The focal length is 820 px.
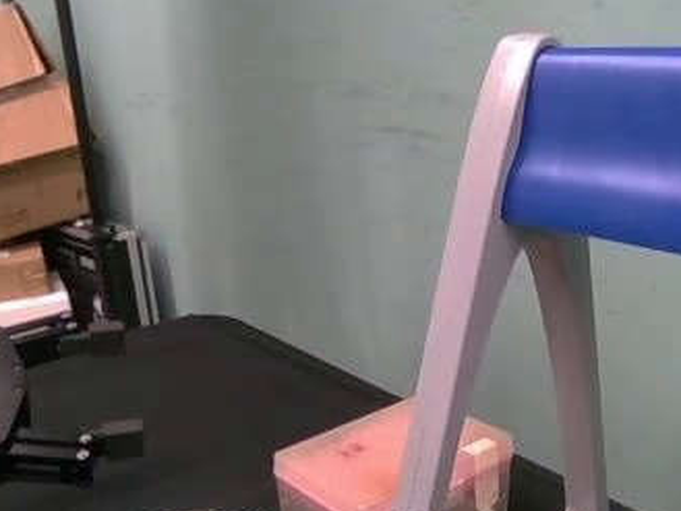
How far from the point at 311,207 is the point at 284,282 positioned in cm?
16.9

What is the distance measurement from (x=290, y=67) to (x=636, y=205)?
0.945 metres

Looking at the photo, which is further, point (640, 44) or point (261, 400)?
point (640, 44)

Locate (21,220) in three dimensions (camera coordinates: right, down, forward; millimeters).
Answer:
(-681, -72, 1779)

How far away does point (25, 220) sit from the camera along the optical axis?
1.783 m

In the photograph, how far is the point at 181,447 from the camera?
1.925 ft

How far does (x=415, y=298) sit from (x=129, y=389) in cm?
45.7

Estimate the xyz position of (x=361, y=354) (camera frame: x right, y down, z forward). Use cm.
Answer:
(3.1, 14.7, 118.7)

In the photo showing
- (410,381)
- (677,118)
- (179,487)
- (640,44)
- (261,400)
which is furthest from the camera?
(410,381)

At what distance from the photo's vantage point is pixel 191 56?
1.426m

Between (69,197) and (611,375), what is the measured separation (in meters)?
1.337

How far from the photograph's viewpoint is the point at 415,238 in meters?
1.025

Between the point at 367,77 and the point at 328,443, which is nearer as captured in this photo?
the point at 328,443

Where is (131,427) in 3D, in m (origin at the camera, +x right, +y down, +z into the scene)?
(-0.098, 0.081, 0.381)

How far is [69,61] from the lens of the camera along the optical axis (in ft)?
3.661

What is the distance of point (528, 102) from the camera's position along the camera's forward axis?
0.324 meters

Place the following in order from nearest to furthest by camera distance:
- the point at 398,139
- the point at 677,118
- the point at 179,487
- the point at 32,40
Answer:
the point at 677,118 < the point at 179,487 < the point at 398,139 < the point at 32,40

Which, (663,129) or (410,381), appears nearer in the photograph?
(663,129)

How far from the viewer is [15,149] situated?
1.700 metres

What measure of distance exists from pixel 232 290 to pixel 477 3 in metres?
0.789

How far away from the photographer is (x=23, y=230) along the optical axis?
1788mm

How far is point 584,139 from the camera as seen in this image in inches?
11.94

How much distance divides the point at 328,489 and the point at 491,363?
561 mm
